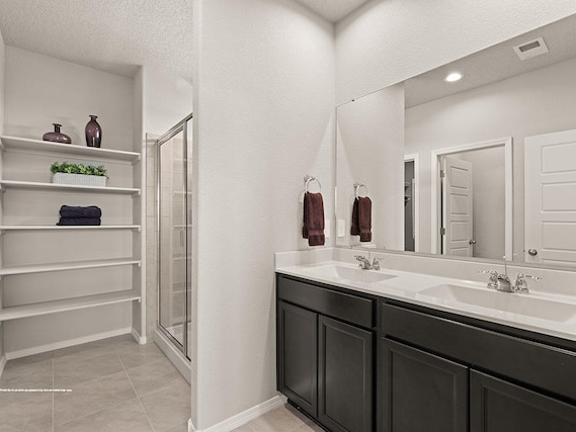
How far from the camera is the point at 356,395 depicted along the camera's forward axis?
1607mm

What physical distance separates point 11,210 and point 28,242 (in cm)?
31

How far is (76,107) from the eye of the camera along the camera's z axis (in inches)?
131

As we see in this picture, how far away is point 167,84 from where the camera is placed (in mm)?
3448

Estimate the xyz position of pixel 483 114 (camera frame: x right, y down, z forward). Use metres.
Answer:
(1.03, -0.53, 1.70)

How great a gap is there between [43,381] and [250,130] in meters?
2.48

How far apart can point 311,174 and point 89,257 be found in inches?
98.3

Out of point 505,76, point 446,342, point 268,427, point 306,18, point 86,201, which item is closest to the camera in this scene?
point 446,342

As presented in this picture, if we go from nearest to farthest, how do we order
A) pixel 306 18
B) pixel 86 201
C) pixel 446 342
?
pixel 446 342 → pixel 306 18 → pixel 86 201

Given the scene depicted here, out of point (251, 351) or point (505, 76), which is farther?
point (251, 351)

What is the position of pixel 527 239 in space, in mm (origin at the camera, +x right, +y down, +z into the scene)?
(1153, 111, 1550)

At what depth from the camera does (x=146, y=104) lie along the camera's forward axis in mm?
3315

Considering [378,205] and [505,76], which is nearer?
[505,76]

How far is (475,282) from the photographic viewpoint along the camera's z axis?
5.51 ft

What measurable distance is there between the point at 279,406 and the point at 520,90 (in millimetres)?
2284

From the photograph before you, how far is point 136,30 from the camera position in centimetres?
274

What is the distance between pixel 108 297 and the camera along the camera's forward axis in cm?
326

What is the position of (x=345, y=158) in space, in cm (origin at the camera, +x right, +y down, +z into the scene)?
(43, -43, 242)

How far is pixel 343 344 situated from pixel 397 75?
1.66 m

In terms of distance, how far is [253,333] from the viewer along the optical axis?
205 centimetres

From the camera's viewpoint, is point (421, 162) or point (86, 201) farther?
point (86, 201)

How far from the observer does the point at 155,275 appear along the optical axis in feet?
11.1

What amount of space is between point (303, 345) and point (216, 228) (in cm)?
86
